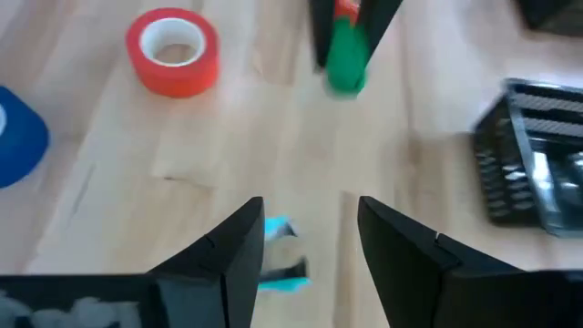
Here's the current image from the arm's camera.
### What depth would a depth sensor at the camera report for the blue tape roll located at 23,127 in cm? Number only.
16.7

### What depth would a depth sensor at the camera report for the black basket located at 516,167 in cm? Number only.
19.9

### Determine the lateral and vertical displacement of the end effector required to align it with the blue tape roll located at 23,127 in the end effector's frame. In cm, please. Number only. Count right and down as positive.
(-16.3, -1.6)

